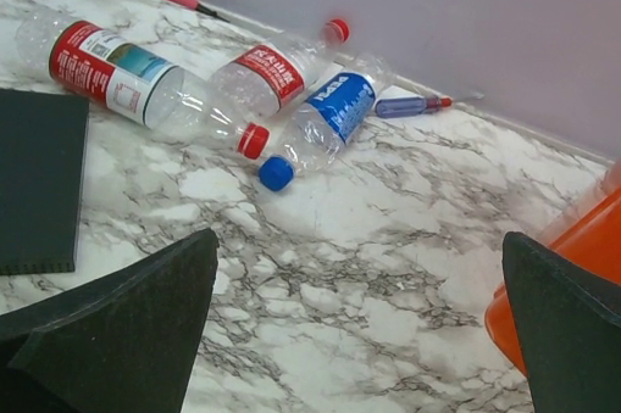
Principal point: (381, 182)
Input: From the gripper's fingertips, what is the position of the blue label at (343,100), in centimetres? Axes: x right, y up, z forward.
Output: (-3.4, 10.8, 37.1)
